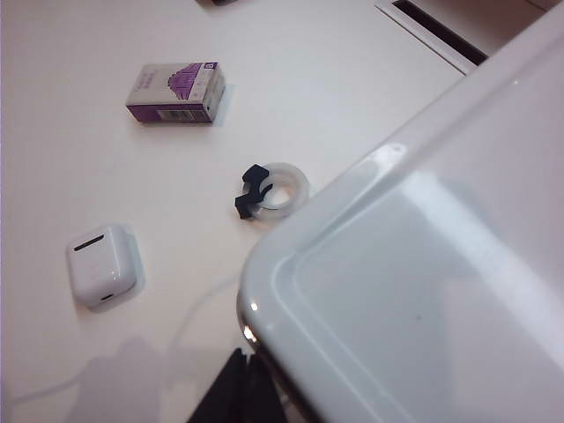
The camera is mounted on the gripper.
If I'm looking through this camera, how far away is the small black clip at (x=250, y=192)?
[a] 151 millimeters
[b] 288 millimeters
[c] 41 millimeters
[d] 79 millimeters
b
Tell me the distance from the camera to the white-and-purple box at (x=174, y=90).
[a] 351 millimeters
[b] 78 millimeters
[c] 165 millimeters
a
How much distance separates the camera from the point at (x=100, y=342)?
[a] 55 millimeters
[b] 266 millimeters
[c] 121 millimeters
b
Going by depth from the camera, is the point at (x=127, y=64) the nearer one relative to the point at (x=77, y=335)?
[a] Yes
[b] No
b
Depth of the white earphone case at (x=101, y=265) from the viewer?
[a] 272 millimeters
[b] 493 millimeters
a
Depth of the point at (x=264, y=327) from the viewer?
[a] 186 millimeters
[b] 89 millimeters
b
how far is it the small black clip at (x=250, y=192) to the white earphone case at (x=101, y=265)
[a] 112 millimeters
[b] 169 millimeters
a
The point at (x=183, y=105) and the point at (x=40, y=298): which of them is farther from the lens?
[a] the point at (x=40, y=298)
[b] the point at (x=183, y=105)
b
